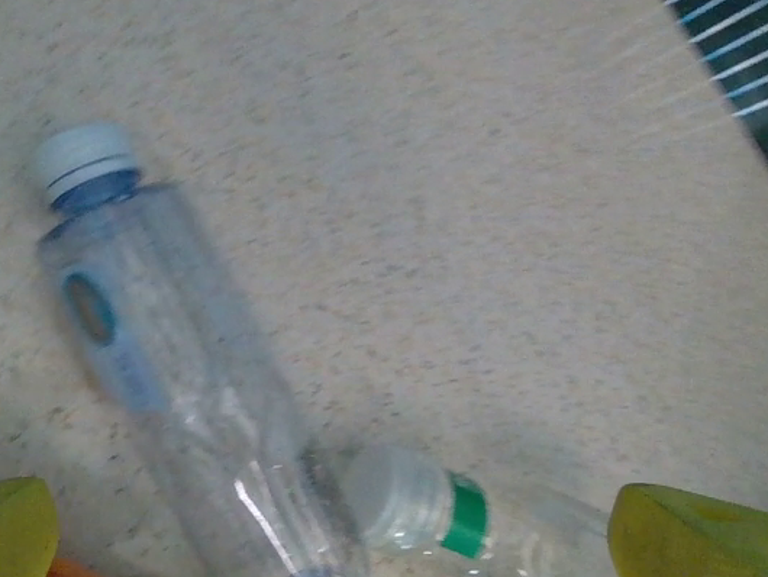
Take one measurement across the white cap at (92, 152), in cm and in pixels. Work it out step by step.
Actual size ≈ 3.2 cm
Endpoints: (38, 175), (129, 138)
Size in the image = √((129 - 38)² + (175 - 138)²) = 98 px
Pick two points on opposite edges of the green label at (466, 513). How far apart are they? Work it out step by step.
Actual size ≈ 2.9 cm
Endpoints: (461, 555), (471, 480)
Size in the image = √((471 - 461)² + (555 - 480)²) = 76 px
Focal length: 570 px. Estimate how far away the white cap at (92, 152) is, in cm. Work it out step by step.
Distance = focal length · actual size / size in the image = 570 · 3.2 / 98 = 18.6 cm
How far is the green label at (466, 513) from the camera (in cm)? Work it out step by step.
Distance = focal length · actual size / size in the image = 570 · 2.9 / 76 = 21.8 cm
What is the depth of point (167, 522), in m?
0.21
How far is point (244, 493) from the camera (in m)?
0.18
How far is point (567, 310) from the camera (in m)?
0.33
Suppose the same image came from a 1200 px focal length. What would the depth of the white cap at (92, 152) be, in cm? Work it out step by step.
Distance = focal length · actual size / size in the image = 1200 · 3.2 / 98 = 39.2 cm
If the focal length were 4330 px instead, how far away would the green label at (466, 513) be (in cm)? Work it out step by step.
Distance = focal length · actual size / size in the image = 4330 · 2.9 / 76 = 165.2 cm
